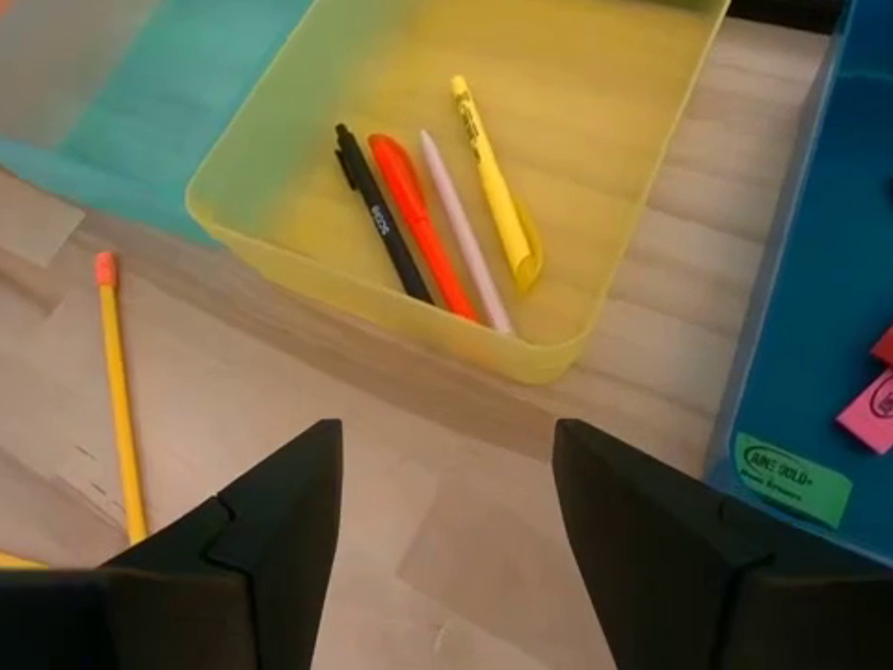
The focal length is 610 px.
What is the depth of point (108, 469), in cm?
30.1
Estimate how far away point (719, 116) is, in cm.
31.2
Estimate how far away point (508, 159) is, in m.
0.326
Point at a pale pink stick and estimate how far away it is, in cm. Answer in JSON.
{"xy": [473, 257], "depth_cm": 29.8}
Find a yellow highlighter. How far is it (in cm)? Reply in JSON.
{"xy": [514, 224], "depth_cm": 29.8}
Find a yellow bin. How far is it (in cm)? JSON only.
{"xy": [577, 66], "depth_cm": 34.1}
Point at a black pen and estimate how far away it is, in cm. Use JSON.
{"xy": [358, 174], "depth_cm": 33.0}
